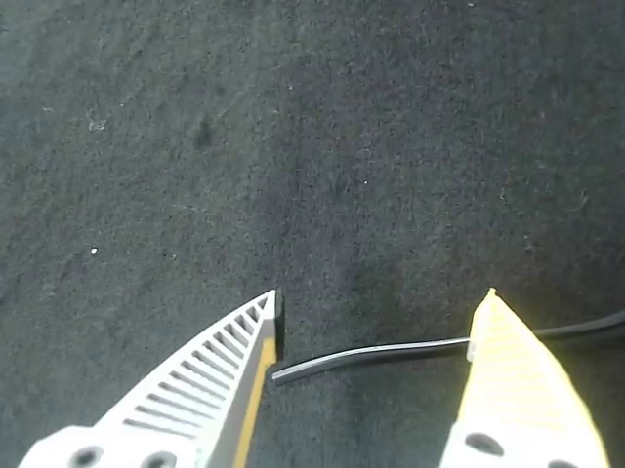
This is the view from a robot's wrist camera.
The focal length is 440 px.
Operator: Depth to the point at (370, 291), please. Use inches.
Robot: 5.9 in
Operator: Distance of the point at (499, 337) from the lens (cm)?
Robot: 10.4 cm
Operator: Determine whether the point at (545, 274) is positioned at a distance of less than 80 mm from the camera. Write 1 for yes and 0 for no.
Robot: 0
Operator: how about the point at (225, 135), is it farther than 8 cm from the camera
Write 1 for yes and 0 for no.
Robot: 1
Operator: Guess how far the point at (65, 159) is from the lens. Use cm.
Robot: 19.0 cm
